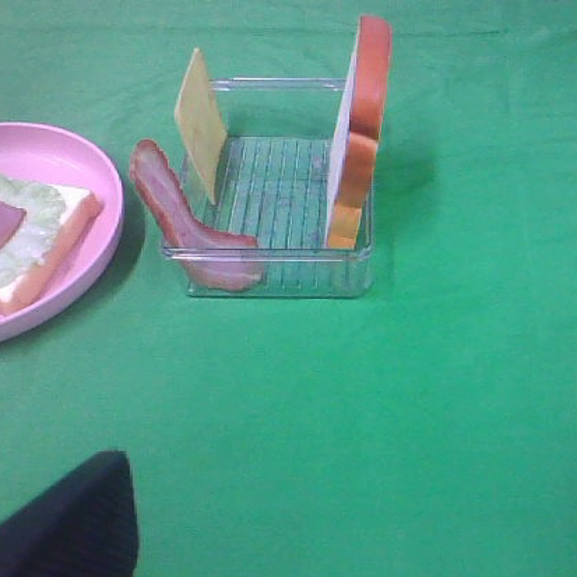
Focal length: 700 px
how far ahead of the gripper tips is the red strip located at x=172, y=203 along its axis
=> 33.6 centimeters
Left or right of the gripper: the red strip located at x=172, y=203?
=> left
